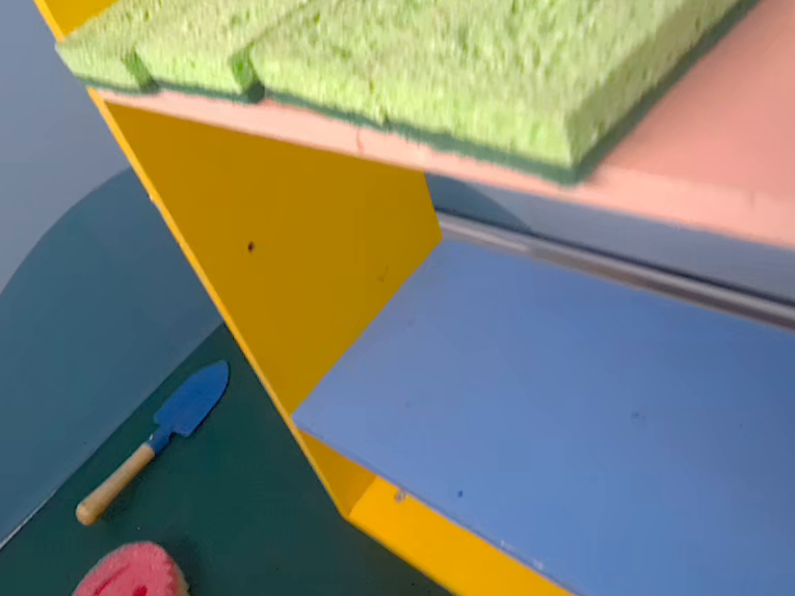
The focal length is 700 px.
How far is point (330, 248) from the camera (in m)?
0.51
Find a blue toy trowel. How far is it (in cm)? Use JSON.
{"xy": [181, 412], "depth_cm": 77.4}
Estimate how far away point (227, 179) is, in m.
0.43
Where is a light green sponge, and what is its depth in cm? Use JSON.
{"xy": [500, 39], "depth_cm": 19.7}
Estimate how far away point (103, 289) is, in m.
0.81
